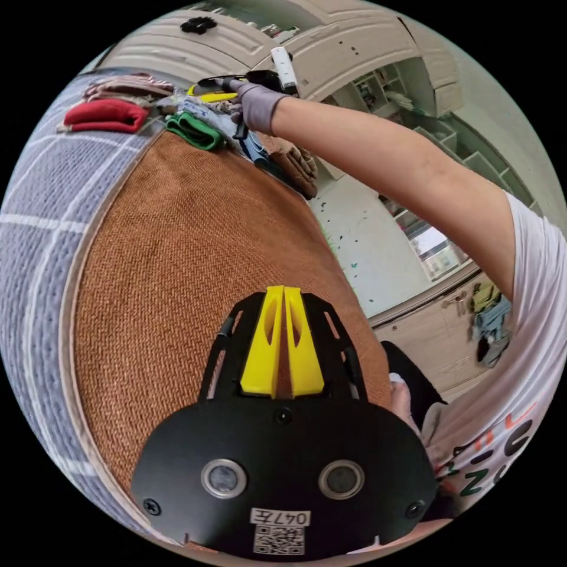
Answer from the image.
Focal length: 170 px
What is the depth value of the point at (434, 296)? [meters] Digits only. 1.433
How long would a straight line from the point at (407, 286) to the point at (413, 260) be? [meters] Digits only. 0.302
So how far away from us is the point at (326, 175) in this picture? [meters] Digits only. 2.195
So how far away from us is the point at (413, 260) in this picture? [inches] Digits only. 60.5
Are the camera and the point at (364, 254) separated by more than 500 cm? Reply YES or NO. NO
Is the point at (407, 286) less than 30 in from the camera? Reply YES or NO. NO
